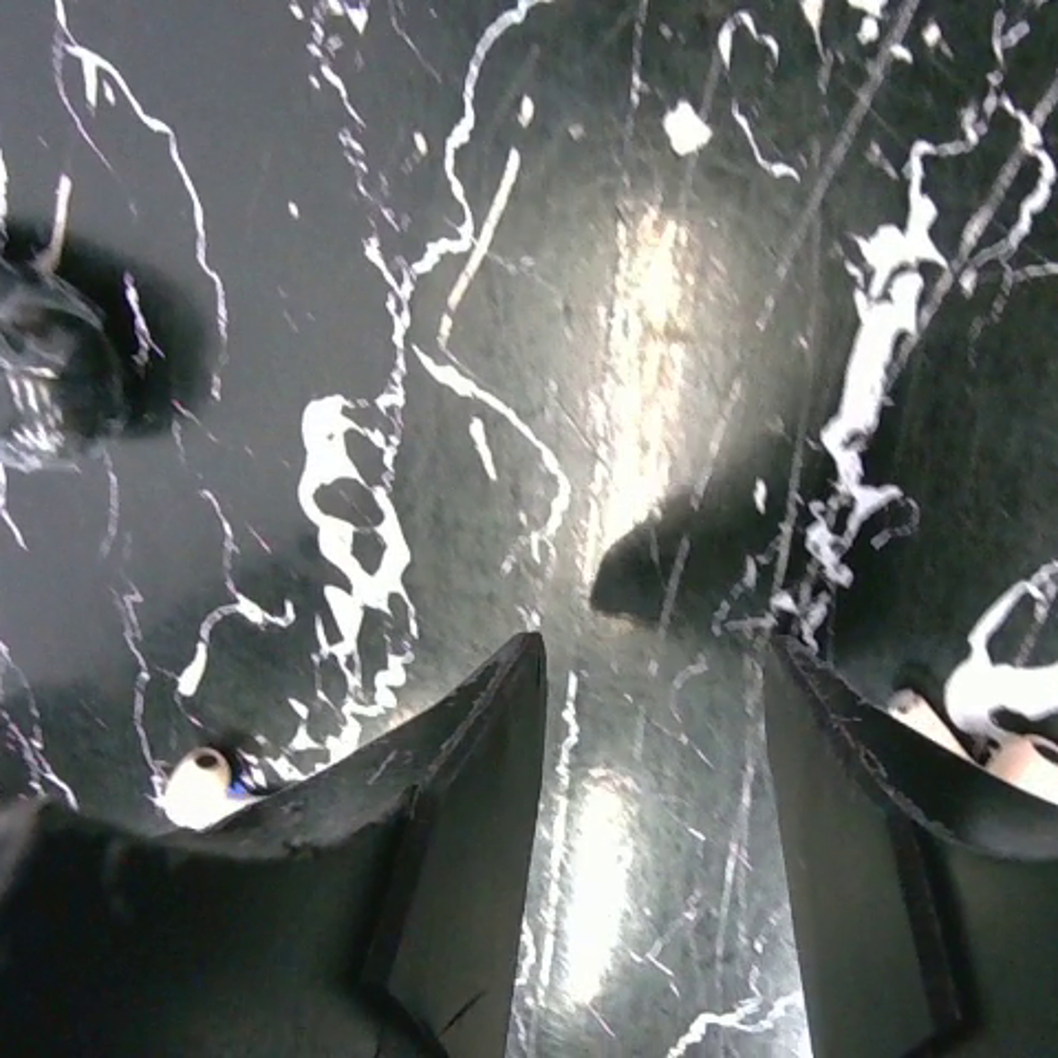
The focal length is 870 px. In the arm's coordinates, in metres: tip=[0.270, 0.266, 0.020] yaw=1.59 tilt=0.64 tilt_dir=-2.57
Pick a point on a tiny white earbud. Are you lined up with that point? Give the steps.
Tiny white earbud: pixel (203, 783)
Spot straight below the gripper: (669, 627)
Offset right in the picture ≈ -0.118 m
Offset up in the picture ≈ -0.058 m
Picture right, in the arm's axes = (cos(yaw), sin(yaw)) = (cos(1.59), sin(1.59)) = (-0.019, 1.000)
Picture up, in the arm's axes = (-sin(yaw), cos(yaw)) = (-1.000, -0.019)
Move = offset right × picture right + offset up × picture up = -0.118 × (-0.019, 1.000) + (-0.058) × (-1.000, -0.019) = (0.060, -0.117) m
New position = tip + move = (0.270, 0.266) + (0.060, -0.117) = (0.330, 0.149) m
Distance to move = √(0.060² + (-0.117)²) = 0.131 m
Lined up (within 0.02 m)? 0.131 ≥ 0.02, so no
